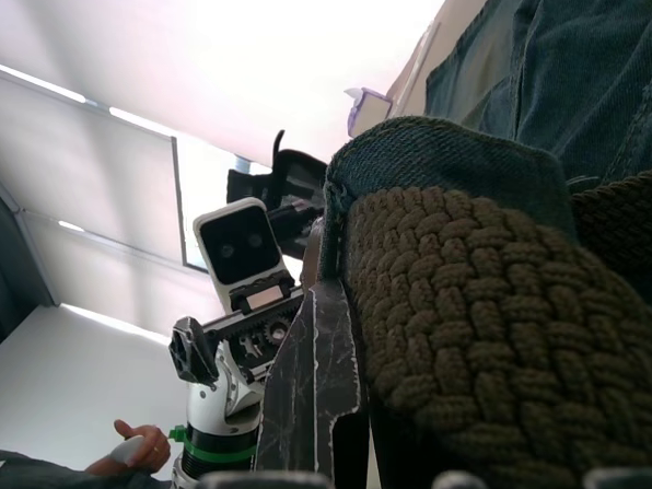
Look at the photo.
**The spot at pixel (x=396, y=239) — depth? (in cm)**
Looks like 7.4 centimeters.

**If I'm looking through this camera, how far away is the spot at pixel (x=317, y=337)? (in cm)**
Depth: 7.0 centimeters.

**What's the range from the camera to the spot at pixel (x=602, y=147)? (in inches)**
The spot at pixel (x=602, y=147) sits about 7.5 inches away.

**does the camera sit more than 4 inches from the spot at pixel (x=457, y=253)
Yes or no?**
no

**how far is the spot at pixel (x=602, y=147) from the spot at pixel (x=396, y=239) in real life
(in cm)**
Best guess: 16.6 centimeters.

